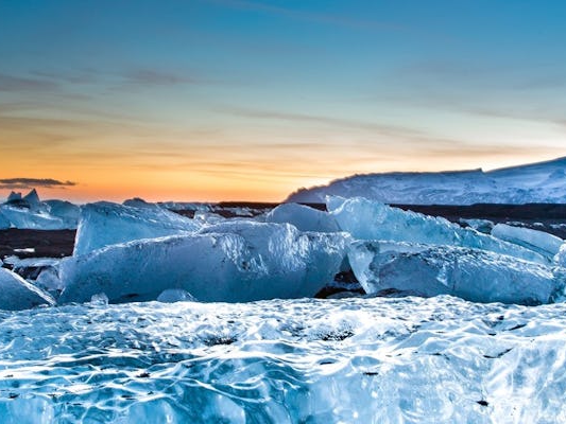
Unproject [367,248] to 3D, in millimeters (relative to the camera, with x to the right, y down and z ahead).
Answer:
(559, 244, 4123)

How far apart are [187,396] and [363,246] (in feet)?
9.18

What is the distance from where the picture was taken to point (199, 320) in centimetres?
234

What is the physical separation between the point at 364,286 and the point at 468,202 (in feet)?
117

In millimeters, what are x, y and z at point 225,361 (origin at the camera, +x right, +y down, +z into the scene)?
(-158, 411, 1668)

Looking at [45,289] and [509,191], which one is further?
[509,191]

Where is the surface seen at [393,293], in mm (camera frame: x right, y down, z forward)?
(629, 467, 3570)

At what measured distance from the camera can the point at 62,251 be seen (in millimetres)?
8094

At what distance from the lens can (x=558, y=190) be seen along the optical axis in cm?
3485

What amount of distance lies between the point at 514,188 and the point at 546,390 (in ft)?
128

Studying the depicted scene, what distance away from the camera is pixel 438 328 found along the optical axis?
79.7 inches

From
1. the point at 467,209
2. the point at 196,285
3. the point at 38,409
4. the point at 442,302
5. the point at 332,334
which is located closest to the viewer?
the point at 38,409

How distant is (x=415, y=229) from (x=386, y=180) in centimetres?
3965

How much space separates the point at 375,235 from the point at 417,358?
458 centimetres

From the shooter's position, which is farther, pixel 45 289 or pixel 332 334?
pixel 45 289

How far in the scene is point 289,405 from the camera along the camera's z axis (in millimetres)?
1522

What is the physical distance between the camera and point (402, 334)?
1990mm

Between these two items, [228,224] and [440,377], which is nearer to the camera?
[440,377]

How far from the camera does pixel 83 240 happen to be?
5285mm

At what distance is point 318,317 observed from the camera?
2.41 metres

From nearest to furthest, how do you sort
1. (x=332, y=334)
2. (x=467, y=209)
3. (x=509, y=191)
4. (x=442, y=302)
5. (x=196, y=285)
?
(x=332, y=334) < (x=442, y=302) < (x=196, y=285) < (x=467, y=209) < (x=509, y=191)

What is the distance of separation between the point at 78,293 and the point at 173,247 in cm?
68

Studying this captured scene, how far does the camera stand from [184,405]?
148cm
